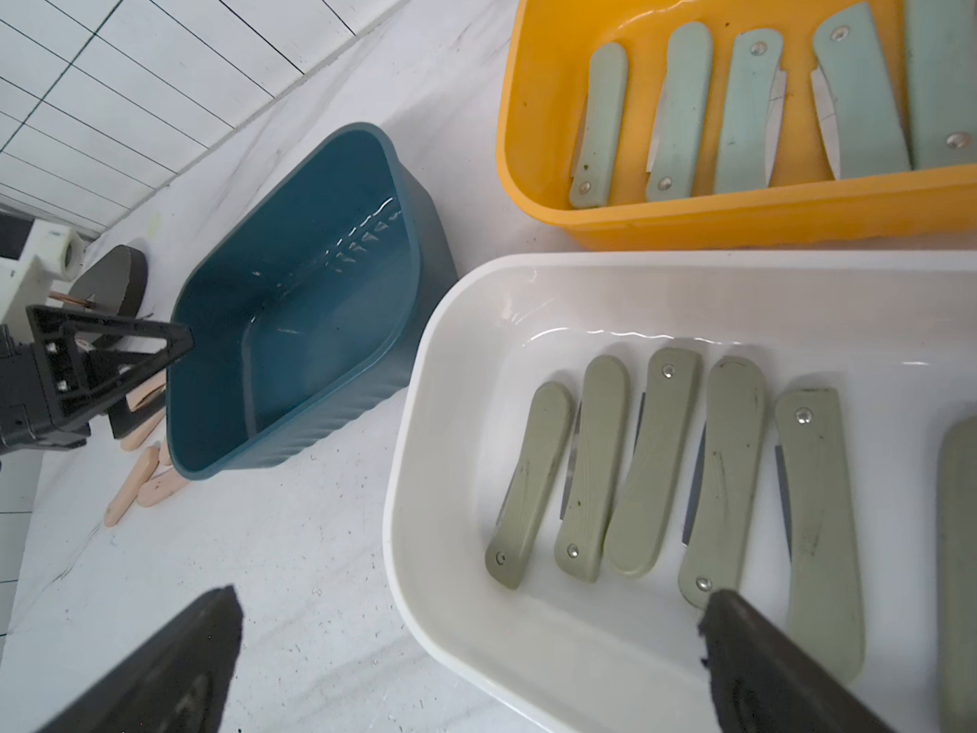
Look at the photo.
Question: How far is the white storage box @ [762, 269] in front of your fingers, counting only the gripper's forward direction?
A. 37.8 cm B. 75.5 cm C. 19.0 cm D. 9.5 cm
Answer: D. 9.5 cm

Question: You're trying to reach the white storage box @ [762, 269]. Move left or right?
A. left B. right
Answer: B. right

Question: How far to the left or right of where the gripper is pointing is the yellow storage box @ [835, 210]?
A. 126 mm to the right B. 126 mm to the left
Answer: A. 126 mm to the right

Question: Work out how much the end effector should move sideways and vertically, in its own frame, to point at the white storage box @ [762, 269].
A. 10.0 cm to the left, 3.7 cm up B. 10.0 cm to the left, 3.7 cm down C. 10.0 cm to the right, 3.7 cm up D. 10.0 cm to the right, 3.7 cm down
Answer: C. 10.0 cm to the right, 3.7 cm up

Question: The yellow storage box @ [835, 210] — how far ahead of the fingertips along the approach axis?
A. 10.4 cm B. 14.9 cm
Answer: A. 10.4 cm

